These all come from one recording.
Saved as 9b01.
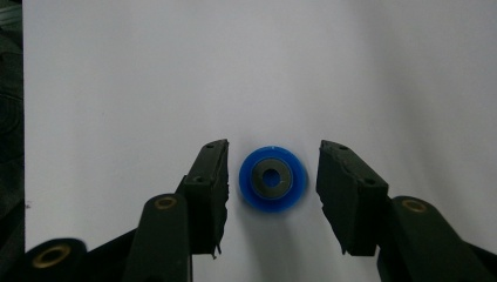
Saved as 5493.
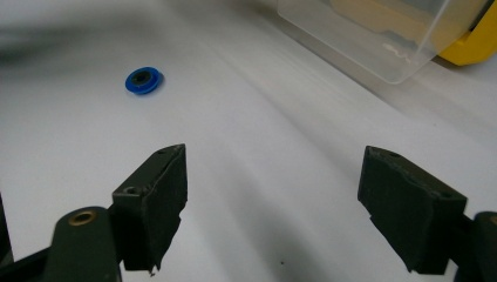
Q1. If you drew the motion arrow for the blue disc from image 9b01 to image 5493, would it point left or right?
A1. left

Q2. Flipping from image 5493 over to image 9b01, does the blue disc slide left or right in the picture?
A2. right

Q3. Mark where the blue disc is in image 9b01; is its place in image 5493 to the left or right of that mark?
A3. left

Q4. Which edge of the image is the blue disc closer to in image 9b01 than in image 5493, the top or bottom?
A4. bottom

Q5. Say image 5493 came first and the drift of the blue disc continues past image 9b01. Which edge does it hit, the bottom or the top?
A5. the bottom

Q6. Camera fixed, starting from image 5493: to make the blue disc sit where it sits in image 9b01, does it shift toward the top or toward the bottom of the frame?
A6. toward the bottom

